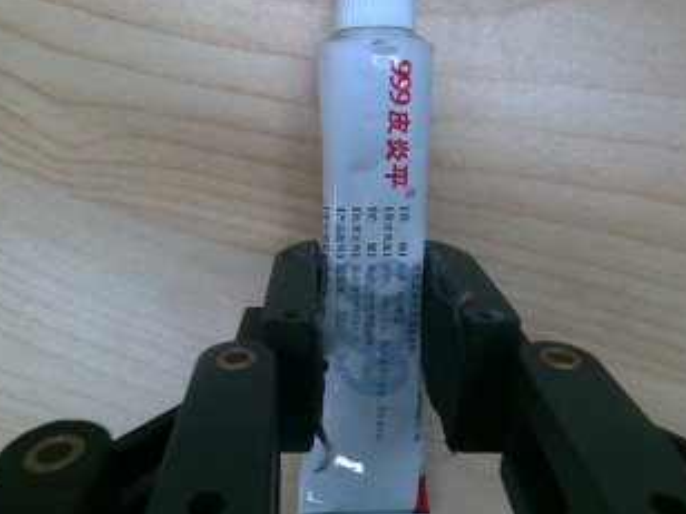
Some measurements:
How far away does the white ointment tube @ <368, 212> sit from the point where this was shot? [centimetres] Just the number. -> 7.9
So how far away from us is the spot at <210, 136> in this picture? [centimetres] Just the number. -> 10.2
Please tell me the depth of the spot at <92, 379> as seen from the camera. [centimetres] Just the number. -> 11.6
So how far away from us is the spot at <125, 54> in this picture? [centimetres] Just the number. -> 9.8
